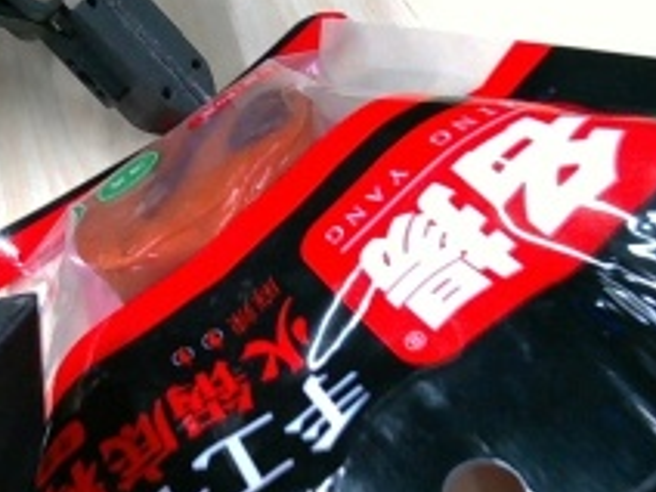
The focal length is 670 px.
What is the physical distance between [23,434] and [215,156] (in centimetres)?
6.7

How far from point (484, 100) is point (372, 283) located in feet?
0.120

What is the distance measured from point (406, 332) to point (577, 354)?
0.019m

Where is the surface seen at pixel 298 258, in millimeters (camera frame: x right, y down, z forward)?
(-5, 2, 100)

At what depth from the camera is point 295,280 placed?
9.8 cm

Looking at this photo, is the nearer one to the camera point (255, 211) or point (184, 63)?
point (255, 211)

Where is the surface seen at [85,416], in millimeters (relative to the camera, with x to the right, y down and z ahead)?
(-31, 22, 82)

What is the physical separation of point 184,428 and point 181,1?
0.176m

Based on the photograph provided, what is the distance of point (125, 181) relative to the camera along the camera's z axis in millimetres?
144

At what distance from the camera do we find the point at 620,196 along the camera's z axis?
87 millimetres

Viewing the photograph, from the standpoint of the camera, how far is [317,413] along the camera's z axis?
83 millimetres

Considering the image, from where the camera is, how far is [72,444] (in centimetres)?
8.1

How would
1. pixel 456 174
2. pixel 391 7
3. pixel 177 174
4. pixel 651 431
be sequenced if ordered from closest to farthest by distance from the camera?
1. pixel 651 431
2. pixel 456 174
3. pixel 177 174
4. pixel 391 7

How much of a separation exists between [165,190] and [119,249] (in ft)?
0.052

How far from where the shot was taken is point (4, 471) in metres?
0.074

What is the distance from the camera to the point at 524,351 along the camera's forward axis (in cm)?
8.0

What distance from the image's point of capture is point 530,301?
0.084m

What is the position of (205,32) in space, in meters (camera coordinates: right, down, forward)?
(-0.039, -0.067, 0.213)

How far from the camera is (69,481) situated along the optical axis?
0.078 m

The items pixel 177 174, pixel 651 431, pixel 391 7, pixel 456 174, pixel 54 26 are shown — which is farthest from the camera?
pixel 391 7

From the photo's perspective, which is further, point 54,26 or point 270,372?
point 54,26

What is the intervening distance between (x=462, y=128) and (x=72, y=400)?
6.8cm

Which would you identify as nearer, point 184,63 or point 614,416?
point 614,416
